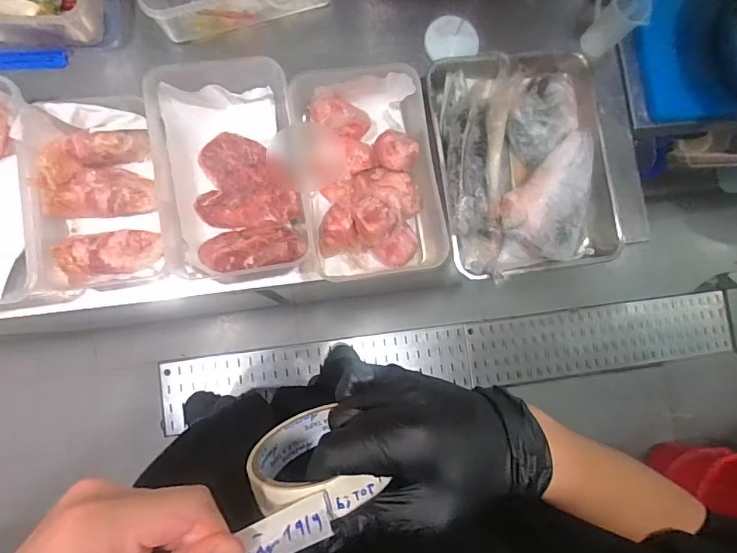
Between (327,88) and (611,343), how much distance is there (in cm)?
138.6

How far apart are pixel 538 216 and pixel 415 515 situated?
16.53 inches

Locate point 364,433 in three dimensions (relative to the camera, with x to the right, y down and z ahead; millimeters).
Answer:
(-2, 82, 237)

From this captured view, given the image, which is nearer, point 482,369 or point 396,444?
point 396,444

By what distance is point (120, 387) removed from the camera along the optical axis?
1320mm

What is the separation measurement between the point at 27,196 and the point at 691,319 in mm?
1802

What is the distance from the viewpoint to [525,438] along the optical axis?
0.861ft

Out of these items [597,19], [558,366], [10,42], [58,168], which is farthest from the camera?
[558,366]

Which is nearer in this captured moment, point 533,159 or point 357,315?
point 533,159

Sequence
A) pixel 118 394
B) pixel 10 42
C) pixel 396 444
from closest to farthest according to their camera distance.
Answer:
pixel 396 444 < pixel 10 42 < pixel 118 394

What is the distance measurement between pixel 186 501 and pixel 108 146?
1.561ft

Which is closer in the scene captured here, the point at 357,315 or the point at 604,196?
the point at 604,196

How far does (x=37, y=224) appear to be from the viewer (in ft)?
1.662

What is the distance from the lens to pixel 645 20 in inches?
24.51

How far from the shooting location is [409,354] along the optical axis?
1424 millimetres

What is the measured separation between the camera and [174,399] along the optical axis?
131.2 cm

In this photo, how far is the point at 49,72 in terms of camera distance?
0.584m

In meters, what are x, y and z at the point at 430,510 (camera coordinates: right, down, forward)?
(0.033, 0.124, 0.239)

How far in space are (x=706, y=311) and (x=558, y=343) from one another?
20.00 inches

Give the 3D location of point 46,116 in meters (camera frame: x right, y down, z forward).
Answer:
(-0.359, -0.178, 0.504)

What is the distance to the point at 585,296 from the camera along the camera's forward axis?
72.53 inches

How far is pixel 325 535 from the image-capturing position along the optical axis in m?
0.227

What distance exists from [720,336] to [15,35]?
194.5cm
